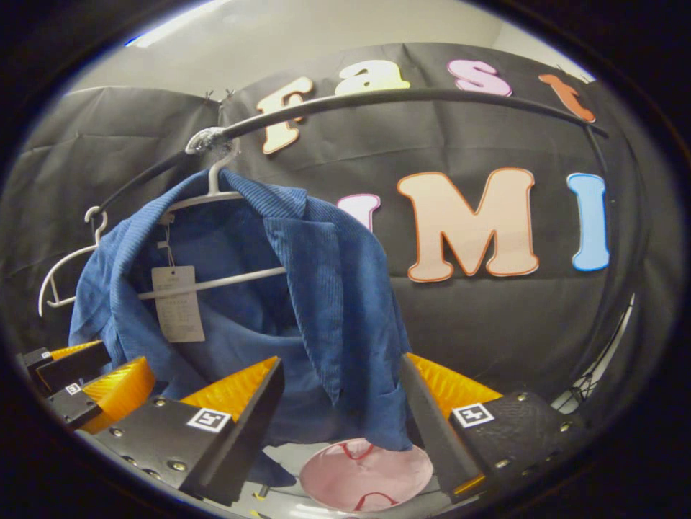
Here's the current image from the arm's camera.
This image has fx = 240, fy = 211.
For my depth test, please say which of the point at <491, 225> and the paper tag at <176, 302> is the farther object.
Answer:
the point at <491, 225>
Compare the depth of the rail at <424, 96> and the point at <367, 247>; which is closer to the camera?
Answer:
the rail at <424, 96>
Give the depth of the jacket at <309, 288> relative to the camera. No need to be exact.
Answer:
23 centimeters
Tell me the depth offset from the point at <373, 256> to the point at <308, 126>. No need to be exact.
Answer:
35 centimeters
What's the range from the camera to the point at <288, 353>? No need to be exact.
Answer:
26 centimeters
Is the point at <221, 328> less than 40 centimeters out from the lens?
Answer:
yes
